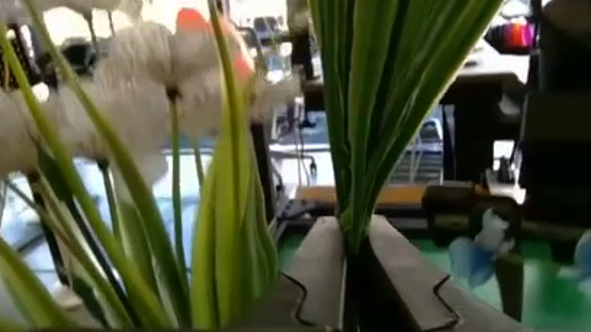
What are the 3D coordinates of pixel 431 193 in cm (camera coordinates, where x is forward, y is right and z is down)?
(33.5, 9.8, 2.0)

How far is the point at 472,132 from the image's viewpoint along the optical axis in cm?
92.6

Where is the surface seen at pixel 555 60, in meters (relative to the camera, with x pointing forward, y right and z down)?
(0.299, 0.170, -0.069)

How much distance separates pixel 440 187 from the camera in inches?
13.27

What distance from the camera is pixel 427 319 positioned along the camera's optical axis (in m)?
0.061

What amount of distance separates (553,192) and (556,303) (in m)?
0.250

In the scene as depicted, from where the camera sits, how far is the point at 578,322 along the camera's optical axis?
452 millimetres

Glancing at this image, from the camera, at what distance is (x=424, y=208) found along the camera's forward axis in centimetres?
33.6

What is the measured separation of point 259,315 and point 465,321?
0.026 meters

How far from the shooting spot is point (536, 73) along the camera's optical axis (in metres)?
0.318

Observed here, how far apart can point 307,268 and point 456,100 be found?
0.915 meters

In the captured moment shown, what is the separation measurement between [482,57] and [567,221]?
82.8 centimetres

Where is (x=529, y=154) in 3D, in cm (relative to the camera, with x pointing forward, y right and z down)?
(28.0, 14.2, -0.7)

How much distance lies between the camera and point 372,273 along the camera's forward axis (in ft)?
0.270

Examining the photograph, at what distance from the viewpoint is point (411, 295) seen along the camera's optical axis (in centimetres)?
6.7

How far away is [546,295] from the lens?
0.497m
